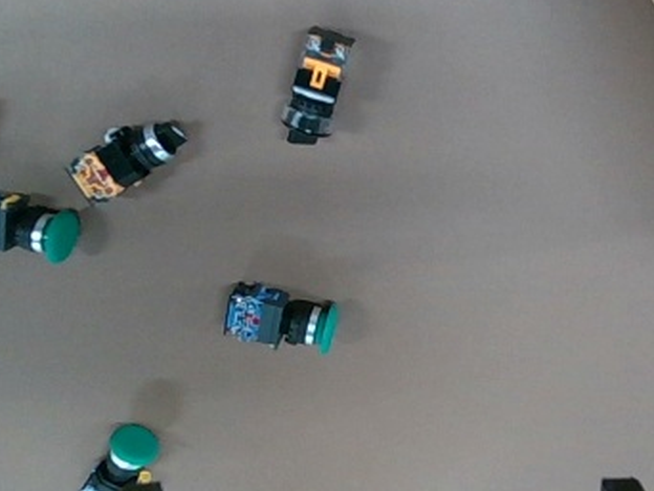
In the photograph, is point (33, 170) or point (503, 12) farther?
point (33, 170)

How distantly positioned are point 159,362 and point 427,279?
0.721ft

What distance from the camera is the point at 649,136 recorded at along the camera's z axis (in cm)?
49.1

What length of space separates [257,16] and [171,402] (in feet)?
1.020

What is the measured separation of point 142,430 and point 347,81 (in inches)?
12.76

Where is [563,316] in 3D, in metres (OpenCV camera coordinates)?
(0.180, 0.054, 0.548)

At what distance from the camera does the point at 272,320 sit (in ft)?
1.793

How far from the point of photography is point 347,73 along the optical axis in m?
0.502

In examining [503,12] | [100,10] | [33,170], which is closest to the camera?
[503,12]

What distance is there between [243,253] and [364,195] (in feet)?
0.329

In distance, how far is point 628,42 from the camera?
470mm

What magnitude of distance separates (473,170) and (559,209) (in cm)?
6.9

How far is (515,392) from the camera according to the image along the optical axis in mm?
577

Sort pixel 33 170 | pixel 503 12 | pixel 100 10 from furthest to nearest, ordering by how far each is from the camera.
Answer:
1. pixel 33 170
2. pixel 100 10
3. pixel 503 12

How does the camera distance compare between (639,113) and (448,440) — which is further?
(448,440)

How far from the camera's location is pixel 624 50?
0.472 m

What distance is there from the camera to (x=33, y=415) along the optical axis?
0.635 metres

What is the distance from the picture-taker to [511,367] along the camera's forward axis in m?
0.570

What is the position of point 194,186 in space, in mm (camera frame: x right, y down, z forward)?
(-93, -43, 546)

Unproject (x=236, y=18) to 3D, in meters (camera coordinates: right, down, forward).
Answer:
(-0.059, -0.151, 0.499)

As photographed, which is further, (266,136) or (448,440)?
(448,440)

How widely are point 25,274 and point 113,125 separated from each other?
0.139 metres

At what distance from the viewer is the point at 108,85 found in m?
0.526
